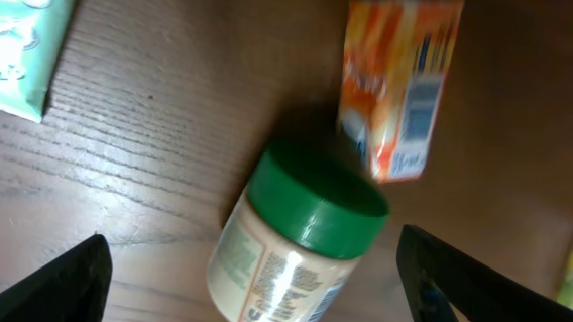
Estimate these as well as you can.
If the dark green cap at pixel (314, 200) is to end up where the teal pack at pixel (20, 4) is now, must it go left or right in the camera view?

left

If the photo were mistakenly rotated 180 degrees and then flipped top-to-bottom, which side of centre would the orange packet at pixel (402, 27) be on, right or left?

left

If you stood in front of the camera looking at it, would the teal pack be on your right?

yes

Sweeping a vertical line from the image's left edge toward its right, would it reach the orange packet at pixel (402, 27) before the dark green cap at pixel (314, 200)?

no

